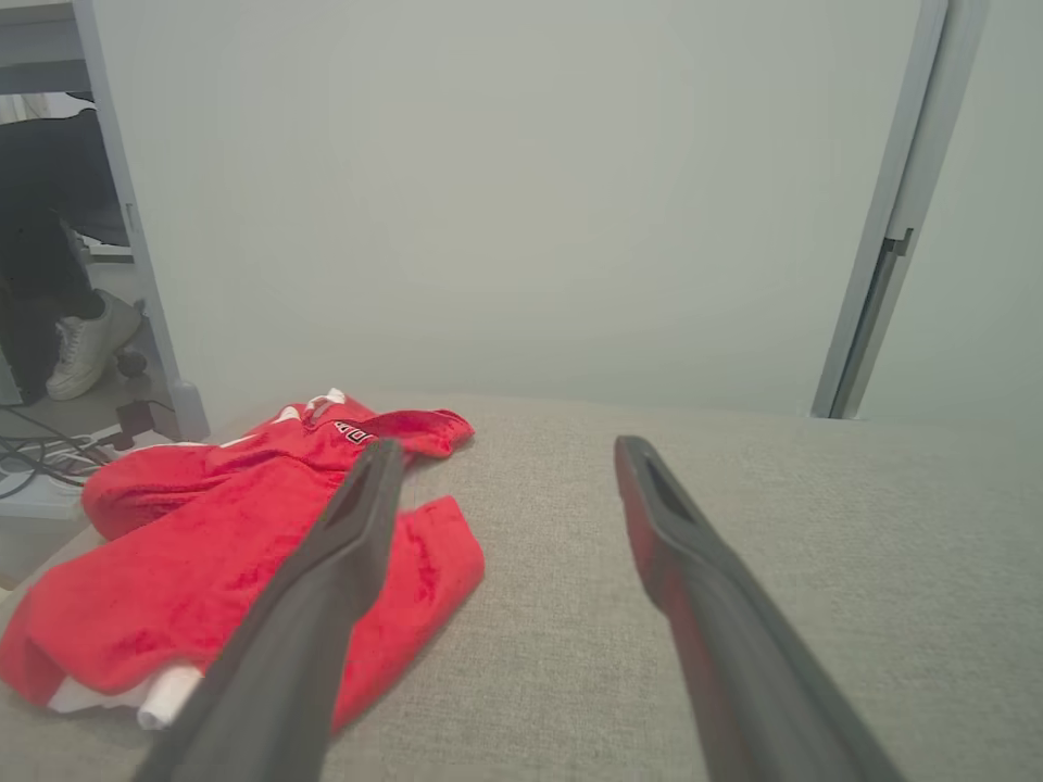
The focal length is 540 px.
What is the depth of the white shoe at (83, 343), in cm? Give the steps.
Real size ≈ 27.9 cm
Edge pixels: (47, 389), (119, 300)
Size in pixels = √((119 − 47)² + (389 − 300)²) = 114 px
Distance = focal length × real size / size in pixels = 540 × 27.9 / 114 = 132.2 cm
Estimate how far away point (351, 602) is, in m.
0.08
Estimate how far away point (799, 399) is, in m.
0.77
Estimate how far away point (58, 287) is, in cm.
119.9
